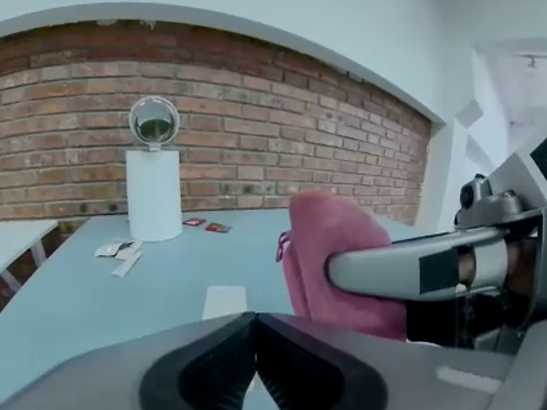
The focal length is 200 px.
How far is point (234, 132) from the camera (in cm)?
71.9
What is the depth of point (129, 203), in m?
0.45
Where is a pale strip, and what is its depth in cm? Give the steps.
Pixel: (224, 301)
Endpoints: (204, 303), (245, 296)
Apparent size = √((245 - 204)² + (303 - 296)²) = 42 px
Real size ≈ 6.2 cm
Distance from the camera = focal length · real size / apparent size = 200 · 6.2 / 42 = 29.5 cm
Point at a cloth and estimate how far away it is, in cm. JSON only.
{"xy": [313, 239], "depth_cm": 13.7}
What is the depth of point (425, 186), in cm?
132.5
